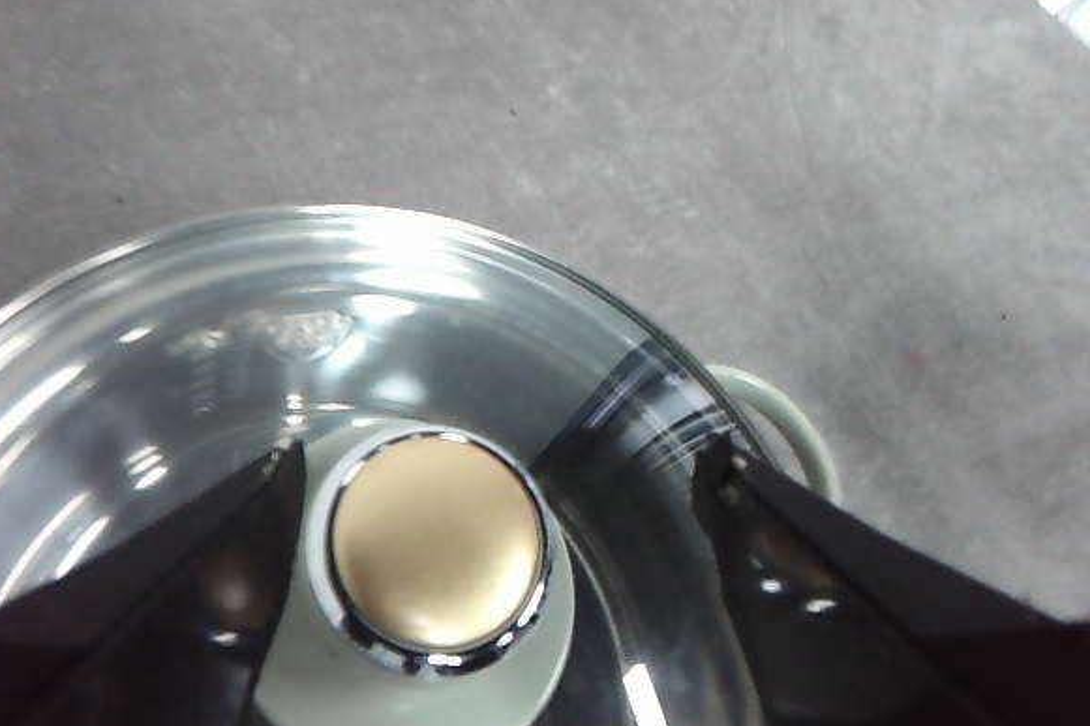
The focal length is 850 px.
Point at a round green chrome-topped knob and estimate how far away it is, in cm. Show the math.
Location: (438, 543)
Endpoints: (359, 468), (511, 621)
Size in pixels = √((511 - 359)² + (621 - 468)²) = 216 px
Actual size ≈ 3.9 cm
Distance = focal length × actual size / size in pixels = 850 × 3.9 / 216 = 15.3 cm
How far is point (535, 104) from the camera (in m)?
0.523
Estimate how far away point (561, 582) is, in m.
0.185
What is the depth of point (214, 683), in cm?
9.8
